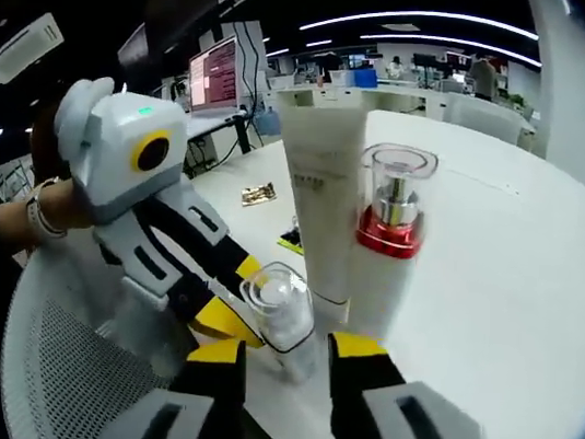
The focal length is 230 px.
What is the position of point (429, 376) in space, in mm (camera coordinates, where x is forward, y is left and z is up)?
(137, -120, -132)

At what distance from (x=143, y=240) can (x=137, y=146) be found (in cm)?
5.9

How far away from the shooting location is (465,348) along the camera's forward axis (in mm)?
145

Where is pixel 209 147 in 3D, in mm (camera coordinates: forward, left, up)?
(2101, 818, 727)

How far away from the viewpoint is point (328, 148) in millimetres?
120

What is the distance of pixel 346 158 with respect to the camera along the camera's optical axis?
0.116m

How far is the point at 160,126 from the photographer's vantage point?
0.098m

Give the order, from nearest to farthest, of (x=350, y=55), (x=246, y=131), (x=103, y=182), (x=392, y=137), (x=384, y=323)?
1. (x=103, y=182)
2. (x=384, y=323)
3. (x=392, y=137)
4. (x=246, y=131)
5. (x=350, y=55)

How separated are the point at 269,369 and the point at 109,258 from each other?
157 millimetres

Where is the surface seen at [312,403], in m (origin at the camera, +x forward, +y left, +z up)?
(0.141, -0.017, -0.147)

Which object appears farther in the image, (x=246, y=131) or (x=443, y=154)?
(x=246, y=131)

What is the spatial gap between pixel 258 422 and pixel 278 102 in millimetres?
3804

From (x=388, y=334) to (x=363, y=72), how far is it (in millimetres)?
3040

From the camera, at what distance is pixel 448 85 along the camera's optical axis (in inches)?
106.28

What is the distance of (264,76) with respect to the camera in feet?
10.759

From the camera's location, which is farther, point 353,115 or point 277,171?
point 277,171

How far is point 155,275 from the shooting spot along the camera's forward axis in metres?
0.114

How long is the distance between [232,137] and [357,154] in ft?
7.754

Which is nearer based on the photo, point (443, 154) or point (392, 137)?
point (443, 154)

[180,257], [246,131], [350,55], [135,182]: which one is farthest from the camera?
[350,55]

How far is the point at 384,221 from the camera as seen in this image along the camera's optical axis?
112 millimetres

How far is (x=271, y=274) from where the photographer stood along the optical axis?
4.49 inches

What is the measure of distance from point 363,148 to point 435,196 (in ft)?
1.064
